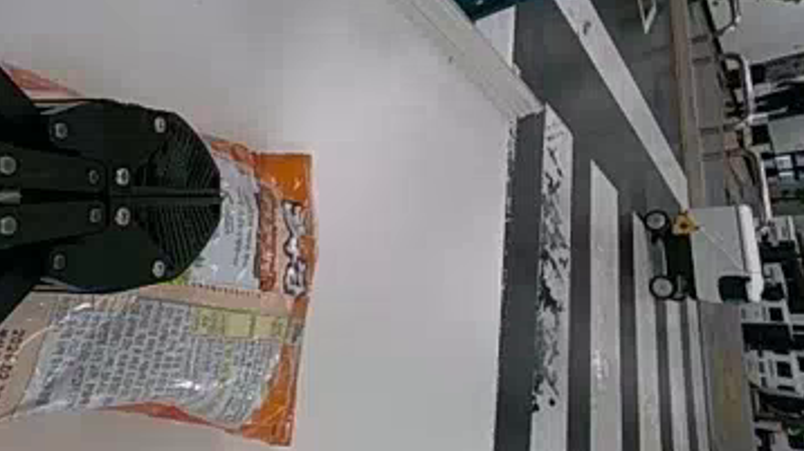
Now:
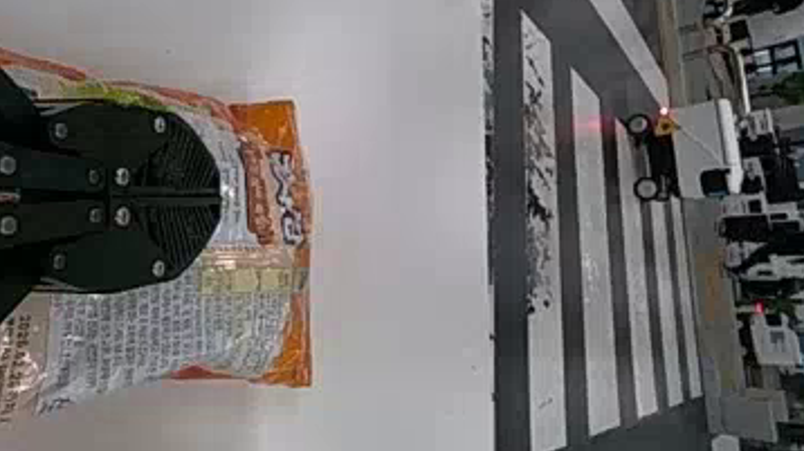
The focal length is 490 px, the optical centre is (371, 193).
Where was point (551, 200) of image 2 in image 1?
[563, 293]
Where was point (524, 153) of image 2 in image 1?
[539, 243]
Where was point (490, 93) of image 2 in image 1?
[511, 181]
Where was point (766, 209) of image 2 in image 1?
[788, 319]
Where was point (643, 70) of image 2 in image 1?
[663, 167]
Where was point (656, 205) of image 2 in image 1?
[672, 305]
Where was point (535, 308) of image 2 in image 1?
[540, 406]
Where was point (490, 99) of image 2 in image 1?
[511, 188]
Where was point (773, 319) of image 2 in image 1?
[796, 442]
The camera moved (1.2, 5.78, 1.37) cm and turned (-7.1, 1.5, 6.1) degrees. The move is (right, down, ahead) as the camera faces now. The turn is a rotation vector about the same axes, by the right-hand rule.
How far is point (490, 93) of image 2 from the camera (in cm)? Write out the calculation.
Same point in image 1: (511, 181)
Lens distortion: small
Without the rotation = (511, 181) rotated by (7.1, -1.5, -6.1) degrees = (494, 106)
Shift in y = 106 - 93 = 13 px
Pixels from centre = 106 - 193 = -87 px
Depth = (focal length * move down - pixels from centre * move ahead) / shift = (490 * 5.78 - (-87) * 1.37) / 13 = (2832.2 - (-119.19)) / 13 = 2951.39 / 13 = 227.0 cm
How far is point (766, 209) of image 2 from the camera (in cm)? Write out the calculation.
Same point in image 1: (788, 319)
Lens distortion: small
Without the rotation = (788, 319) rotated by (7.1, -1.5, -6.1) degrees = (767, 212)
Shift in y = 212 - 209 = 3 px, too small to triangulate
Depth by eye ~ 767.8 cm
